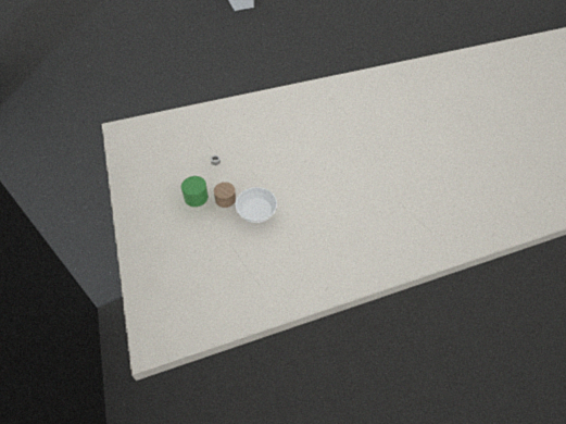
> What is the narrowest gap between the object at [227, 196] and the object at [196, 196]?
1.3 cm
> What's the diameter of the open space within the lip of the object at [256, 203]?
7.3 cm
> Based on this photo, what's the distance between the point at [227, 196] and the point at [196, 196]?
5.6 cm
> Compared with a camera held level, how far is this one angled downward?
54°
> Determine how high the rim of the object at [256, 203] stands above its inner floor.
1.8 cm
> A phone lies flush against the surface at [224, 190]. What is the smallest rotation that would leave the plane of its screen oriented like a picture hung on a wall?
90°
